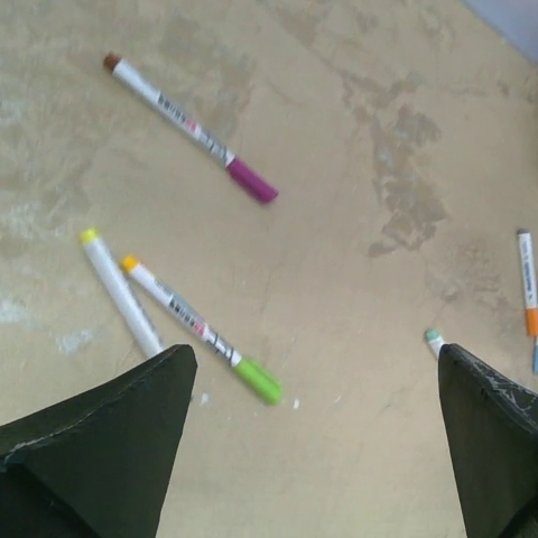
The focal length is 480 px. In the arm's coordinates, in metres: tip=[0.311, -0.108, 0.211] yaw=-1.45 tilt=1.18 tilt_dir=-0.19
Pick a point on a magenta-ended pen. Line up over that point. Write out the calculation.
Magenta-ended pen: pixel (120, 67)
Where the gripper would land: (144, 369)
Offset right in the picture ~ -0.040 m
Offset up in the picture ~ 0.187 m
Picture right, in the arm's axes = (cos(yaw), sin(yaw)) = (cos(-1.45), sin(-1.45)) = (0.121, -0.993)
Picture up, in the arm's axes = (-sin(yaw), cos(yaw)) = (0.993, 0.121)
Move = offset right * picture right + offset up * picture up = -0.040 * (0.121, -0.993) + 0.187 * (0.993, 0.121) = (0.181, 0.062) m
Goal = tip + move = (0.311, -0.108) + (0.181, 0.062) = (0.492, -0.046) m
Distance to move = sqrt(0.181**2 + 0.062**2) = 0.191 m
Already lined up (within 0.02 m)? 0.191 >= 0.02, so no
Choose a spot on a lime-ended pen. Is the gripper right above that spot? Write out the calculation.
Lime-ended pen: pixel (251, 372)
Where the gripper would land: (144, 369)
Offset right in the picture ~ 0.069 m
Offset up in the picture ~ 0.001 m
Picture right, in the arm's axes = (cos(yaw), sin(yaw)) = (cos(-1.45), sin(-1.45)) = (0.121, -0.993)
Picture up, in the arm's axes = (-sin(yaw), cos(yaw)) = (0.993, 0.121)
Move = offset right * picture right + offset up * picture up = 0.069 * (0.121, -0.993) + 0.001 * (0.993, 0.121) = (0.009, -0.068) m
Goal = tip + move = (0.311, -0.108) + (0.009, -0.068) = (0.320, -0.176) m
Distance to move = sqrt(0.009**2 + (-0.068)**2) = 0.069 m
Lined up (within 0.02 m)? 0.069 >= 0.02, so no
